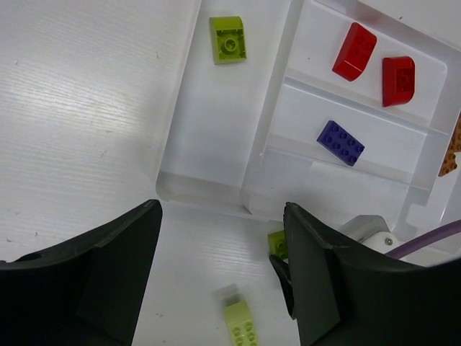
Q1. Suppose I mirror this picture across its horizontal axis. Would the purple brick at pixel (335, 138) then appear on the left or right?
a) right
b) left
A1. a) right

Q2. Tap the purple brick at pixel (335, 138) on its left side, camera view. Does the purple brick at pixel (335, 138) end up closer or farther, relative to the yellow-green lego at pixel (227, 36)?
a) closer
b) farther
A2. b) farther

